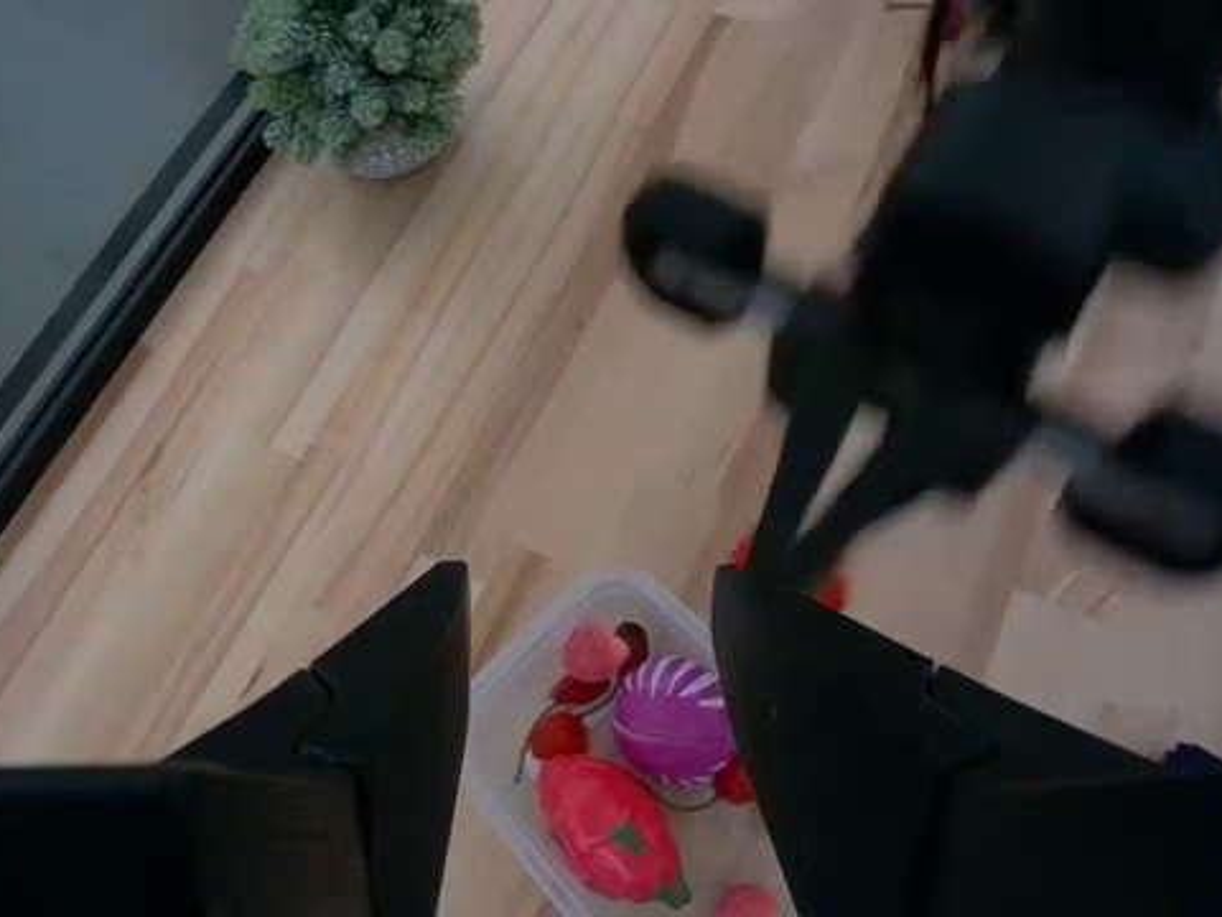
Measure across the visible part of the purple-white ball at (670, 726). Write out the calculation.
Physical size ≈ 5.2 cm
Edges: (653, 661), (686, 784)
Size in the image = √((686 − 653)² + (784 − 661)²) = 127 px
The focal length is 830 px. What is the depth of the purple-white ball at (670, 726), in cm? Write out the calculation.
Distance = focal length × physical size ÷ size in the image = 830 × 5.2 ÷ 127 = 34.0 cm
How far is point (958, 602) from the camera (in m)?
0.39
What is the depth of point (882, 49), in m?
0.53
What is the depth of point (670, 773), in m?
0.35
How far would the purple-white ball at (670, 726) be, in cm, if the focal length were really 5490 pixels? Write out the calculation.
Distance = focal length × physical size ÷ size in the image = 5490 × 5.2 ÷ 127 = 224.8 cm
